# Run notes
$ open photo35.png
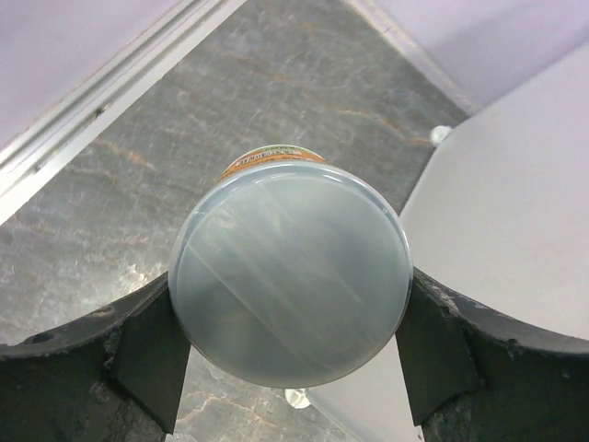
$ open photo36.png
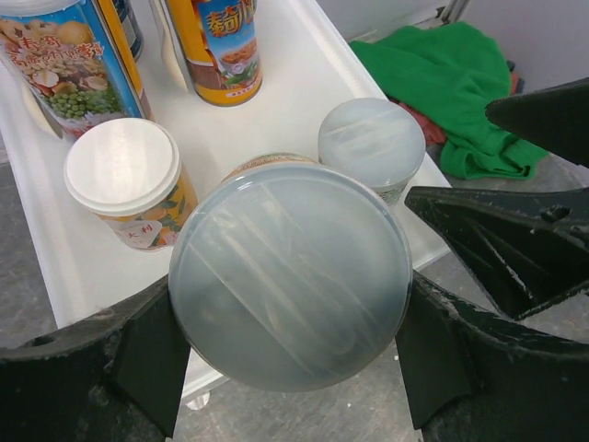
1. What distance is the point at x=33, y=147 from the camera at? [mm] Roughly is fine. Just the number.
278
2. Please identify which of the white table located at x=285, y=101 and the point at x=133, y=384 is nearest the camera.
point at x=133, y=384
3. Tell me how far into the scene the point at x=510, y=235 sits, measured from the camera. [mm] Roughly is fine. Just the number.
143
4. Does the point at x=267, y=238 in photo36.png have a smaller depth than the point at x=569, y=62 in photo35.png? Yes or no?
yes
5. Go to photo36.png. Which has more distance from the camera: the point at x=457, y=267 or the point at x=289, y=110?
point at x=457, y=267
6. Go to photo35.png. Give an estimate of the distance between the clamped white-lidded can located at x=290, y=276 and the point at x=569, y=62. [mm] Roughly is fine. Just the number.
396
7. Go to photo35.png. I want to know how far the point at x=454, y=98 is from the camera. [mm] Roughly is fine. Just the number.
558
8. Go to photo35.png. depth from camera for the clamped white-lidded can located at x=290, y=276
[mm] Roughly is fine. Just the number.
107
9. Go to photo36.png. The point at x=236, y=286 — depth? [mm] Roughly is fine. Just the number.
106
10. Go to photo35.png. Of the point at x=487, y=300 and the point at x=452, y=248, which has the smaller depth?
point at x=487, y=300
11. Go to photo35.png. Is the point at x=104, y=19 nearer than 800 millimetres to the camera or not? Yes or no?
yes
